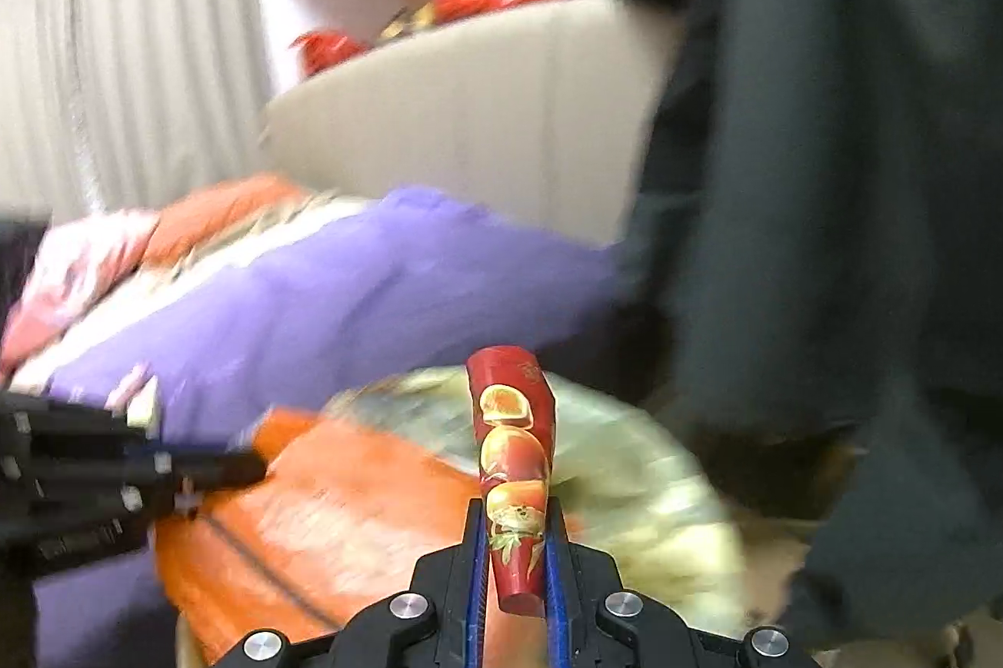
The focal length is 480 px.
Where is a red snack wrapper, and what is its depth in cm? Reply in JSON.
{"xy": [511, 397], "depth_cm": 13.0}
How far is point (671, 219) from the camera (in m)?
0.383
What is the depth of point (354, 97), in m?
0.828
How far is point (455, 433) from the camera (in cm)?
23.1
